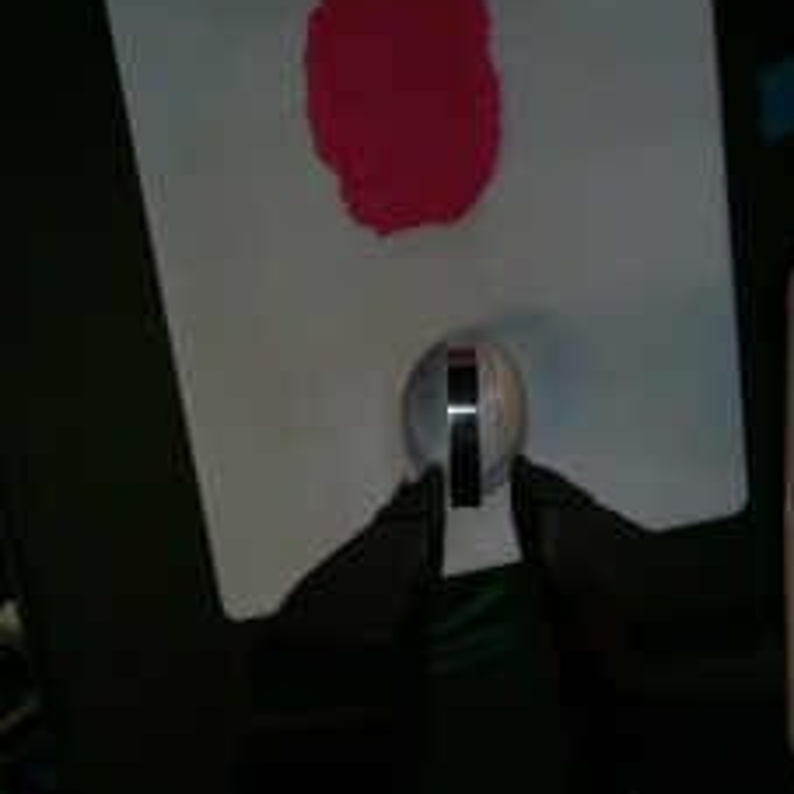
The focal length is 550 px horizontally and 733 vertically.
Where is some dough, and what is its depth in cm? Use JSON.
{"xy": [407, 106], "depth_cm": 24.6}
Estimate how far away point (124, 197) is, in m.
0.254
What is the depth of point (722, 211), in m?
0.250
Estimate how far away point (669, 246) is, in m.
0.252
